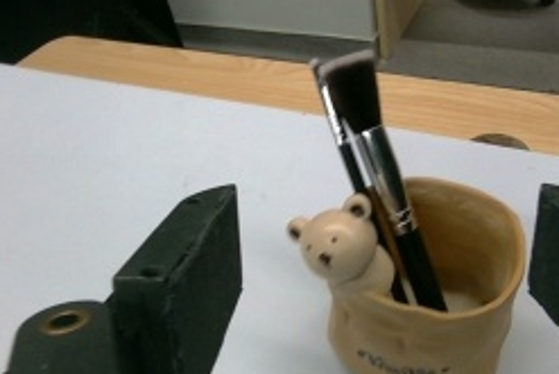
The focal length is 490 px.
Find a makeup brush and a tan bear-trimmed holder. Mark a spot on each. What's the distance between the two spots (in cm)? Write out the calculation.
Makeup brush: at (347, 73), depth ≈ 19.6 cm
Tan bear-trimmed holder: at (422, 352), depth ≈ 18.5 cm
Gap across the image ≈ 11.1 cm
Depth gap = 19.6 − 18.5 = 1.1 cm
Distance = √(gap across the image² + depth gap²) = √(11.1² + 1.1²) = 11.2 cm
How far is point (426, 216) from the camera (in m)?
0.23
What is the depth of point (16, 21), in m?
1.28
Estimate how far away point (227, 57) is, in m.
0.51
